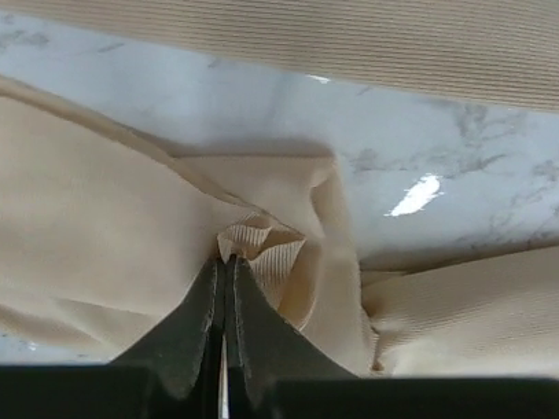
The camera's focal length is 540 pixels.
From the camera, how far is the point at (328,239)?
152 millimeters from the camera.
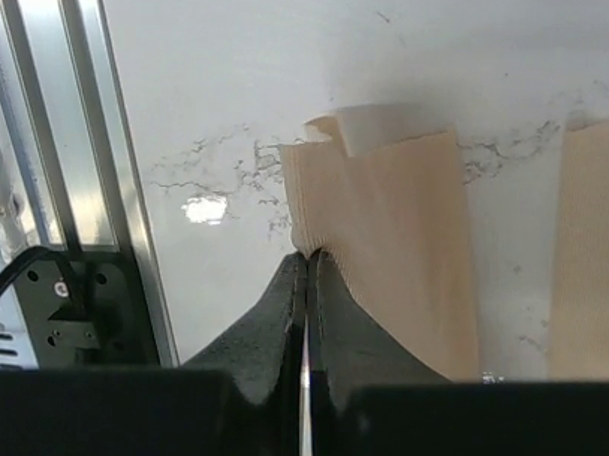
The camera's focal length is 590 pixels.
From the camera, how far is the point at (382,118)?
234 millimeters from the camera.
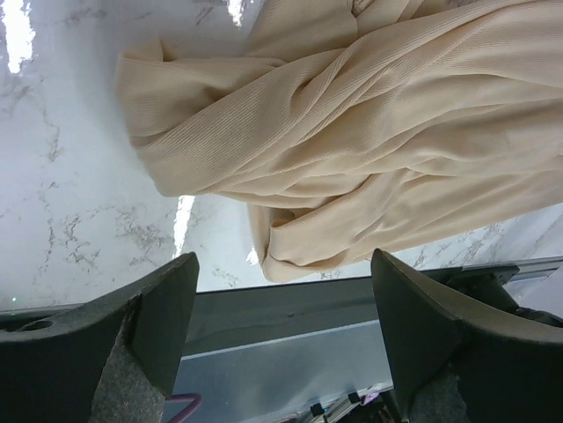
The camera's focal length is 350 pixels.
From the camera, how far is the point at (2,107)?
153 millimeters from the camera.
